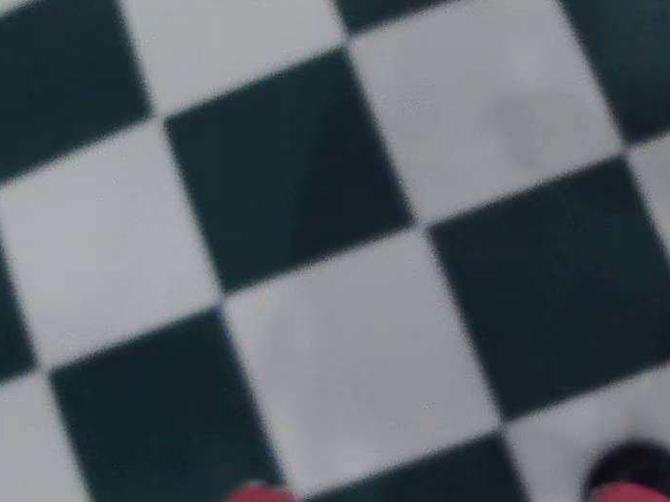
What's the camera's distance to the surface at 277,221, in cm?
~21 cm
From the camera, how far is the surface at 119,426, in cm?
~21 cm
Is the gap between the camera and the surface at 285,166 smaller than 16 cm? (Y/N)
N
